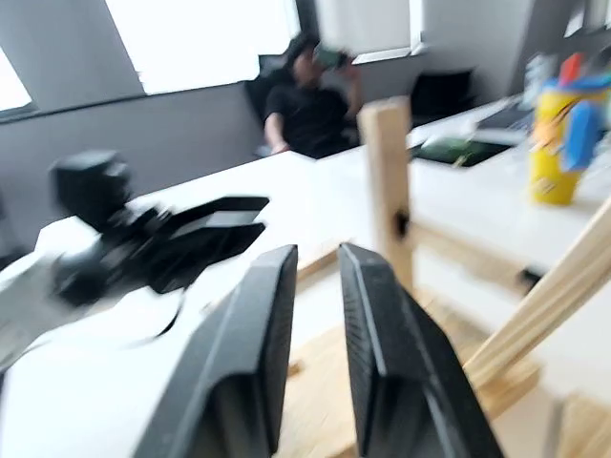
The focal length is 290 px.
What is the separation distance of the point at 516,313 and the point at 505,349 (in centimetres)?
3.2

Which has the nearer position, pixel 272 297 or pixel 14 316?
pixel 272 297

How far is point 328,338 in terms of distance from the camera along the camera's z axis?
0.949ft

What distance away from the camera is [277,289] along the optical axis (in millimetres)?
70

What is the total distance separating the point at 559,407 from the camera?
0.223 meters

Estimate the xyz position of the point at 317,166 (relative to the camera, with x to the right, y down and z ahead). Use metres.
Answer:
(0.023, -0.219, 0.815)

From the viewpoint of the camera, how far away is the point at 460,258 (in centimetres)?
20.4

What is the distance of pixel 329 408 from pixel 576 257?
19.1 centimetres

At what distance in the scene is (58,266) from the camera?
228 millimetres

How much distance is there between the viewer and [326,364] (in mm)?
266

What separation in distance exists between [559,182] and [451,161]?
26.6 cm

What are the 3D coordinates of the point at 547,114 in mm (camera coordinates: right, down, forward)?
(357, -194, 432)

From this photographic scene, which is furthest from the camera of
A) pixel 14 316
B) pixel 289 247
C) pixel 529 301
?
pixel 14 316

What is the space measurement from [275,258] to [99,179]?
20.3cm

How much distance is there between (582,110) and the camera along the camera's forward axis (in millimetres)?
377

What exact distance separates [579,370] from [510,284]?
0.153 meters

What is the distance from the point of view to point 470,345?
0.258 m

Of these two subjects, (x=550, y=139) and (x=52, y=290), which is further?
(x=550, y=139)

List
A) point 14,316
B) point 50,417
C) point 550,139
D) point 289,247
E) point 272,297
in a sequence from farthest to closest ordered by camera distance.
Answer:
point 550,139, point 50,417, point 14,316, point 289,247, point 272,297

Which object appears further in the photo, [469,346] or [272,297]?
[469,346]

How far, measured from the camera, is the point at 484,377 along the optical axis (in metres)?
0.214

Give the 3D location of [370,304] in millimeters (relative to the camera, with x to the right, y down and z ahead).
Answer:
(14, 14, 65)

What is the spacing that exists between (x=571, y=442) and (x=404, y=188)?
0.213m
